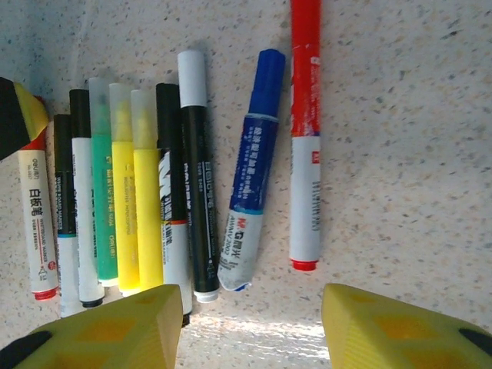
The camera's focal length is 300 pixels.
Is the blue cap near column 267, row 81 narrower than a width of 3.3 centimetres? Answer yes or no. -> Yes.
Getting the black-barrelled pen near column 200, row 199 to the red pen near column 306, row 154 means moving it which way on screen, right or left? -> right
Is the black-barrelled pen near column 200, row 199 thinner than 3 centimetres in width? Answer yes or no. -> Yes.
Is the blue pen near column 249, row 191 too broad to fit between fingers with a 3 centimetres opening? Answer yes or no. -> No.
In the camera's frame, what displacement brings the blue pen near column 249, row 191 to where the red pen near column 306, row 154 is? Give left/right, up/down and forward/back. (Unit: cm) -> right 2.8; up 1.9; back 0.5
Which vertical direction in the image is the red pen near column 306, row 154 from the blue cap near column 267, row 81? Answer up or down. -> down
